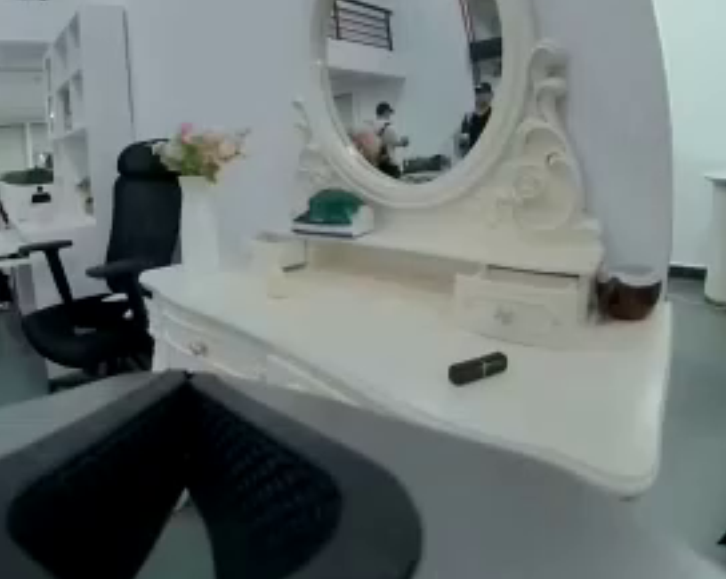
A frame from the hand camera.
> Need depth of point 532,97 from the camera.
675 millimeters
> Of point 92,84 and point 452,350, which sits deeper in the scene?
point 92,84
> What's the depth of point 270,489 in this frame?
84 millimeters
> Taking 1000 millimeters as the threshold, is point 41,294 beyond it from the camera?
yes
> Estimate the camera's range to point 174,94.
1349 millimeters
